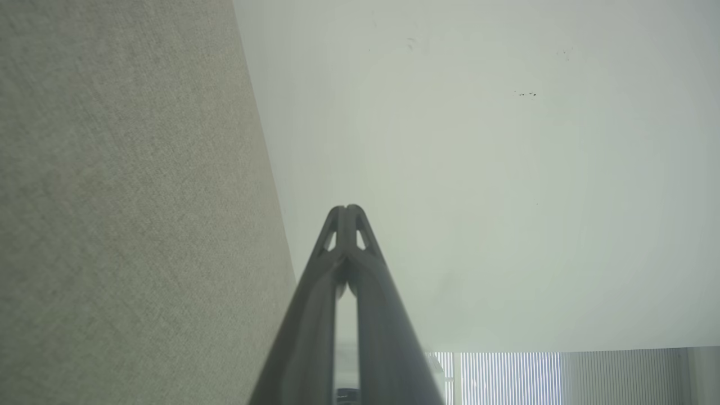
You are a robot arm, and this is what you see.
Prompt: Does the camera see the point at (100, 140) at a greater distance than the point at (264, 183)? Write 1 for yes and 0 for no.
Response: 0

Prompt: What depth would a depth sensor at the camera report for the point at (216, 251) (mm)? Just the number.
Response: 241

Prompt: Which is nearer to us in this shot, the point at (179, 253) or the point at (620, 18)?
Response: point at (179, 253)

Prompt: What distance is the point at (185, 117) from the camera at (mm)? Just the number.
Response: 199

Prompt: Estimate how far from the lens the point at (336, 46) is. (in mm) Just the number.
Response: 500

